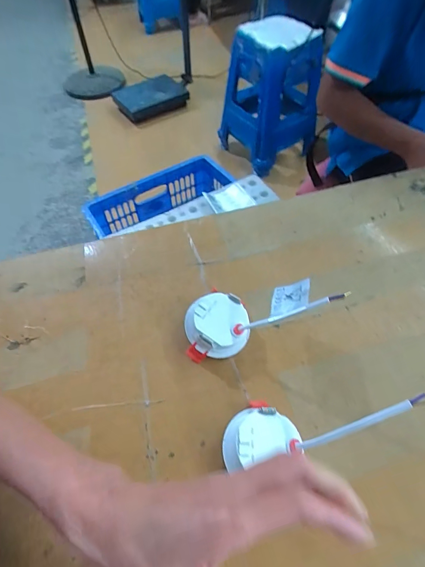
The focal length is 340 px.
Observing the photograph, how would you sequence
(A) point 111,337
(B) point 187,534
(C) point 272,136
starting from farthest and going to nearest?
(C) point 272,136 → (A) point 111,337 → (B) point 187,534

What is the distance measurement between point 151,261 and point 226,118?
171.0cm

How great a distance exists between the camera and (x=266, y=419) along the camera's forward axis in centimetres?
30.5

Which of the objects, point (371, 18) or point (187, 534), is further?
point (371, 18)

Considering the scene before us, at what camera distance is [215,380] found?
356 mm

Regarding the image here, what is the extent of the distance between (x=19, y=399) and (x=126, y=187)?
0.887 meters

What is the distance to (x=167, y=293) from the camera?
41.9 centimetres

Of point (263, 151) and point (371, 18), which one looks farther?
point (263, 151)

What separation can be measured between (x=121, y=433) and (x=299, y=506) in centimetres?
20.2

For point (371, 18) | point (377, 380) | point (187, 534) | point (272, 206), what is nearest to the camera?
point (187, 534)

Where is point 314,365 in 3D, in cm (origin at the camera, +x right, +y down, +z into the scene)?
(10.8, 8.7, 36.3)

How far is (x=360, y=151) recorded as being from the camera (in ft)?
2.590

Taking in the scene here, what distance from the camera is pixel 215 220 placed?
0.484 m

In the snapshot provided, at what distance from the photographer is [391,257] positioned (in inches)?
17.45

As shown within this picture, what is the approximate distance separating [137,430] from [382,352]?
269 millimetres

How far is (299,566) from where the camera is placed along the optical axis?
271 mm

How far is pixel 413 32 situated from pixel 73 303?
743 millimetres

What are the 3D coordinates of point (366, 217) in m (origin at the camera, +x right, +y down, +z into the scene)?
(0.217, -0.094, 0.481)

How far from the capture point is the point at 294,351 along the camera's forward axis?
37.2 cm

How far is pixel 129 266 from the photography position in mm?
442

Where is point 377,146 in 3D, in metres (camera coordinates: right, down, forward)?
(0.365, -0.301, 0.752)

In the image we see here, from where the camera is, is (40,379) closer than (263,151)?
Yes

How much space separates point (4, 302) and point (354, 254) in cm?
44.3
